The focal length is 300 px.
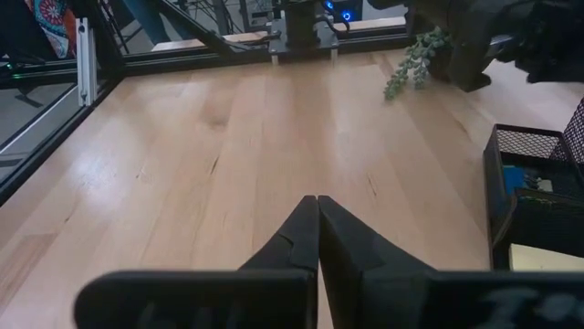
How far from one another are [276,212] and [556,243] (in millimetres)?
218

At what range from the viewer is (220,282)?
0.035 meters

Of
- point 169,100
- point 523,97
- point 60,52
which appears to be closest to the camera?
point 523,97

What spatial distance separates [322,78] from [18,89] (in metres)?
0.582

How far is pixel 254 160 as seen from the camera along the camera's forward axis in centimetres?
33.6

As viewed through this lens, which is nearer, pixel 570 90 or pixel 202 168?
pixel 202 168

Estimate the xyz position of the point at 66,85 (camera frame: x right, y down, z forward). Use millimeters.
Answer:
(-414, -145, 545)

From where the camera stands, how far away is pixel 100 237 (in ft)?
0.893

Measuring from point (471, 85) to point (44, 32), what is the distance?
327.3cm

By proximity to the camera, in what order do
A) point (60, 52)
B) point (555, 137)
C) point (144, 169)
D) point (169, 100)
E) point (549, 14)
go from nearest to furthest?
point (549, 14) < point (555, 137) < point (144, 169) < point (169, 100) < point (60, 52)

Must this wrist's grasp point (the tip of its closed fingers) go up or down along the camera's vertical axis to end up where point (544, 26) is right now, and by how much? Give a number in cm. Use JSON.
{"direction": "up", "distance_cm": 11.0}

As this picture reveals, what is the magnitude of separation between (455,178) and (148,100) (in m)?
0.447

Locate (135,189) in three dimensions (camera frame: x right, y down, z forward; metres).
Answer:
(-0.166, 0.027, 0.317)

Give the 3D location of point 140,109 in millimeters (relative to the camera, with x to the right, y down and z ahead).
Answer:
(-230, -84, 456)

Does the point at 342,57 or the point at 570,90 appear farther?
the point at 342,57

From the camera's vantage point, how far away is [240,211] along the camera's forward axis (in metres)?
0.281

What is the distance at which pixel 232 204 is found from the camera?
0.289 m

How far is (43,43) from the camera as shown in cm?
242.7

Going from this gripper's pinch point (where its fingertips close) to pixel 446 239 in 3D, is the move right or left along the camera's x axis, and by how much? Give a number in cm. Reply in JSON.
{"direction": "right", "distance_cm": 11.4}

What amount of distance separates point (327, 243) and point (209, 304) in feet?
0.195

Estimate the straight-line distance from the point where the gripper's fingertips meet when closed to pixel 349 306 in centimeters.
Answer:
4.0

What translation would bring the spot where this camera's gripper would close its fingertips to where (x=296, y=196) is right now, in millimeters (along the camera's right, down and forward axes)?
(-5, 13, 179)

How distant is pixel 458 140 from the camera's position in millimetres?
329

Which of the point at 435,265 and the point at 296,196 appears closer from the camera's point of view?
the point at 435,265

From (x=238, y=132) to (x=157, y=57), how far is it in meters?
0.321

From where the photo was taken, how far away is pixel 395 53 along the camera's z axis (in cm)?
52.7

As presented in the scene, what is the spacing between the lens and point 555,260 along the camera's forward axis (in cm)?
20.6
